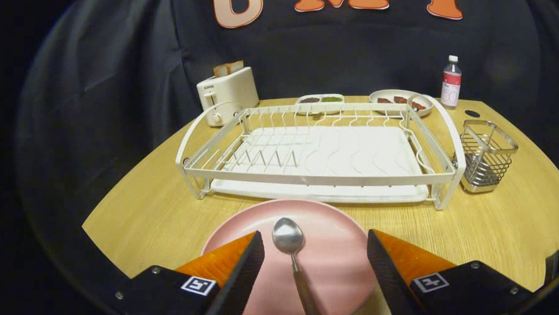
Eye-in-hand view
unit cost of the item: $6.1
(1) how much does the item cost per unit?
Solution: $6.1
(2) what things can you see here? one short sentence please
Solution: there's a pink plate with a spoon, a white dish rack, a toaster, a bottle, a wire basket and some dishes of food on a wooden table.
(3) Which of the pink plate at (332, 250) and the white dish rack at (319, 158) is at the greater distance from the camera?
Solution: the white dish rack
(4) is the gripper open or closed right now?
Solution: it's open
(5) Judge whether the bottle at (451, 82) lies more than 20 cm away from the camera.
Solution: yes
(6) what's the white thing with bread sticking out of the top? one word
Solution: toaster
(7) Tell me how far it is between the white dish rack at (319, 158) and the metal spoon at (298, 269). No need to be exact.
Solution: 23 cm
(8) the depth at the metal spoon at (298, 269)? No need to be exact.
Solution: 19 cm
